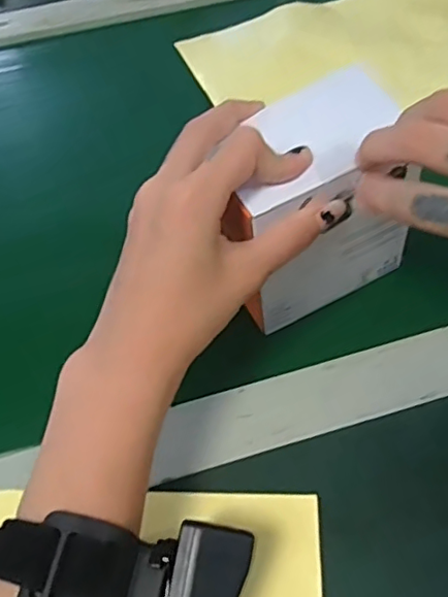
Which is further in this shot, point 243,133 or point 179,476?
point 179,476

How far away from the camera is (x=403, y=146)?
0.238 meters

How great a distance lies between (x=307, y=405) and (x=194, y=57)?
0.338m

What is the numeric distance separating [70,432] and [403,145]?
0.174 meters

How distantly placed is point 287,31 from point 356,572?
1.429ft

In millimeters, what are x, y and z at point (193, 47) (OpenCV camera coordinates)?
(-27, -220, 529)

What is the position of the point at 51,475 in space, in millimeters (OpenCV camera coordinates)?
(-66, 68, 238)

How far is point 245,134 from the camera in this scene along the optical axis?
0.264 m

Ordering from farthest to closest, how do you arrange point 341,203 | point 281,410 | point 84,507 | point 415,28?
point 415,28 → point 281,410 → point 341,203 → point 84,507

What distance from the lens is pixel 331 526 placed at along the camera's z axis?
289mm

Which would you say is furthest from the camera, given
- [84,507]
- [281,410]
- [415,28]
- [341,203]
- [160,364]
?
[415,28]

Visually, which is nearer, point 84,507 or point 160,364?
point 84,507

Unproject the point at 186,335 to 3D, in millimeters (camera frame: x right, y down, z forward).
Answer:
(-16, 16, 264)

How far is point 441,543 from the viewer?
0.943 feet

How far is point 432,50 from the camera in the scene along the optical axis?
1.634 ft

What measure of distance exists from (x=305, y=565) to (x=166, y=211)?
6.65 inches

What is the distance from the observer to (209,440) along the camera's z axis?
1.048ft

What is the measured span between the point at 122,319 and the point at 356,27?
392 mm

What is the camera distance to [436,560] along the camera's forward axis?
0.930 feet

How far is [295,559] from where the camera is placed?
0.278 meters

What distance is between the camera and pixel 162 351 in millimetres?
256

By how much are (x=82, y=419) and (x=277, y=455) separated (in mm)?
110
